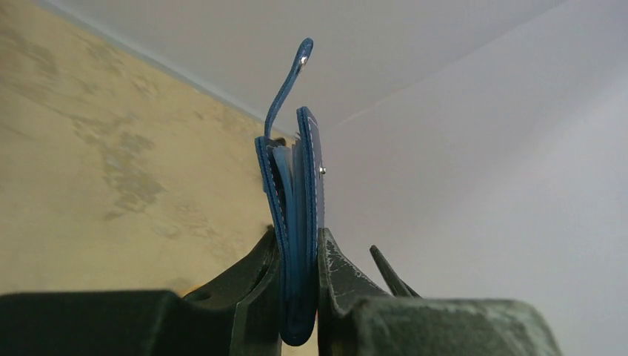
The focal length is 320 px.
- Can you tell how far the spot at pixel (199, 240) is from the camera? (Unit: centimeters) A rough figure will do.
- About 58cm
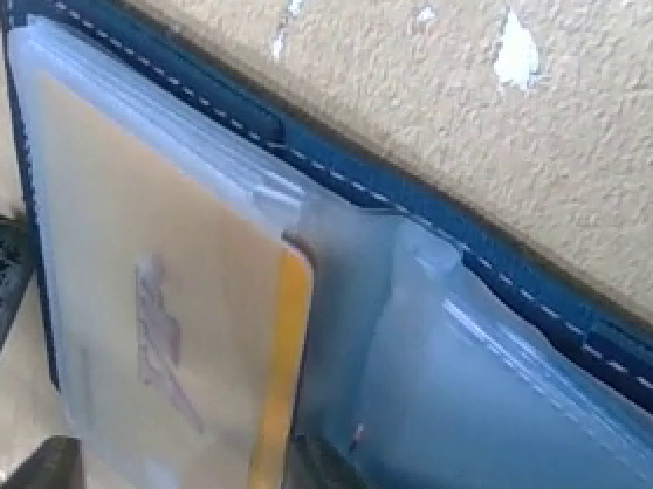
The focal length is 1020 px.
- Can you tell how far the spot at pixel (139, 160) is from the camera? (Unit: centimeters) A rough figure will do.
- About 14cm
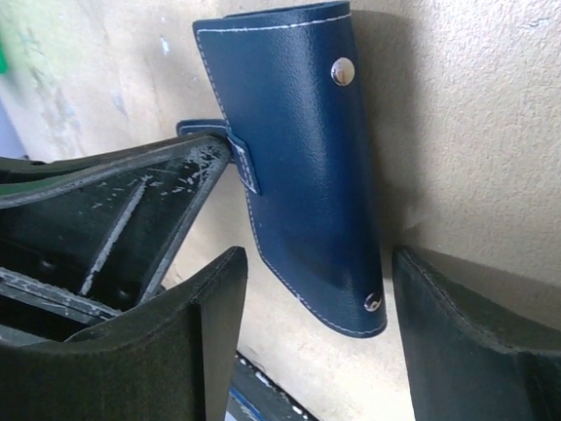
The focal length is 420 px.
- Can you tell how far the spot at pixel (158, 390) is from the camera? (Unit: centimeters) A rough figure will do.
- About 7cm
